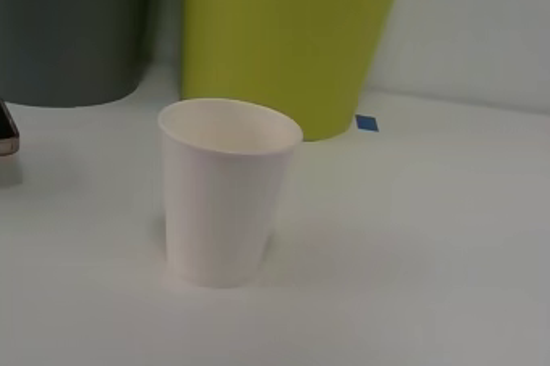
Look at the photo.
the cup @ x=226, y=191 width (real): 6 centimetres
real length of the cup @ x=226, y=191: 10 centimetres
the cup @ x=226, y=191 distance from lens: 30 centimetres
